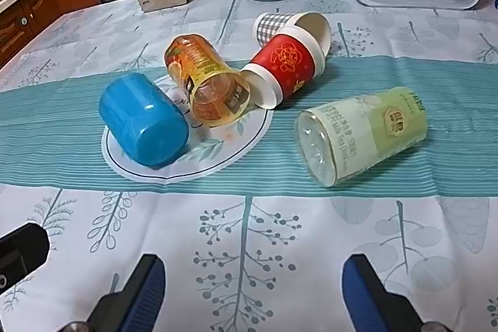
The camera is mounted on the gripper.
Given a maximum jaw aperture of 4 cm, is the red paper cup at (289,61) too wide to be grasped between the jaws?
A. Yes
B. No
A
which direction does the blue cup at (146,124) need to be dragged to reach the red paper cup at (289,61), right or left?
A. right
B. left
A
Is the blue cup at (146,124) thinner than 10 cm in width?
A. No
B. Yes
B
